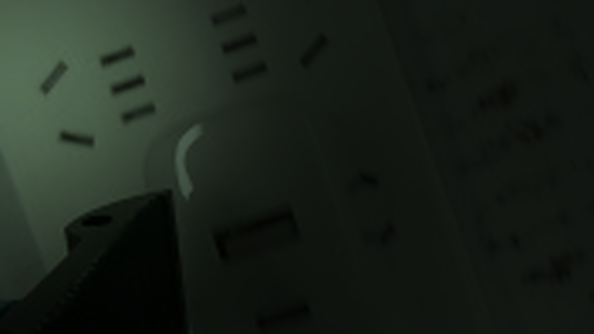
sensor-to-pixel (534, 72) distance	17.6 cm
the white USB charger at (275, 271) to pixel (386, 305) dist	2.5 cm
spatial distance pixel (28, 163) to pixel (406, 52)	8.9 cm
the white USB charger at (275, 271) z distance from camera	15.7 cm
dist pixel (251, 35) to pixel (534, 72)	7.1 cm
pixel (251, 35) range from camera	15.7 cm
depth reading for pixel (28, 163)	16.4 cm
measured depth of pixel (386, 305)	15.4 cm
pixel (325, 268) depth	15.5 cm
